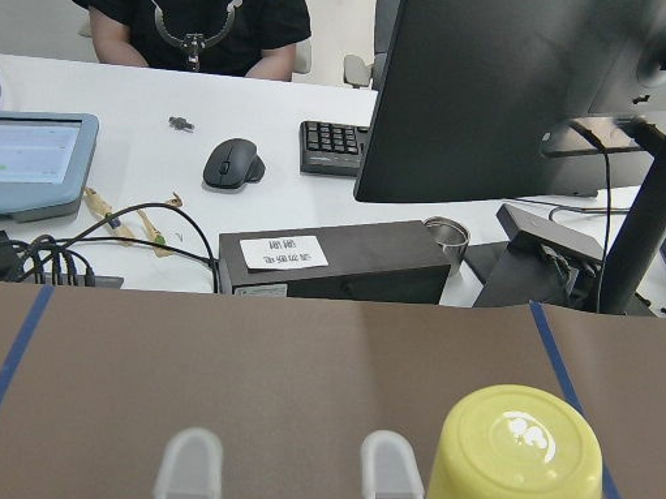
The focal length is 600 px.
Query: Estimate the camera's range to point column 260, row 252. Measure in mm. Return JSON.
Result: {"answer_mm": 593}
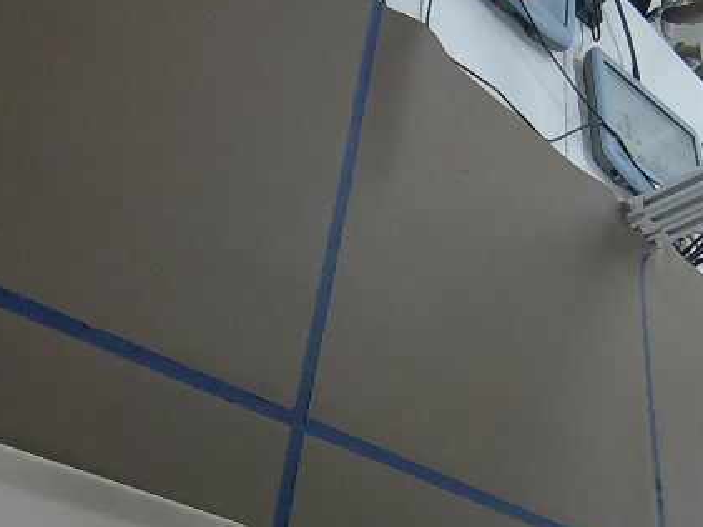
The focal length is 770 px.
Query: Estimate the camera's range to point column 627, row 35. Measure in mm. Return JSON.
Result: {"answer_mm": 1331}
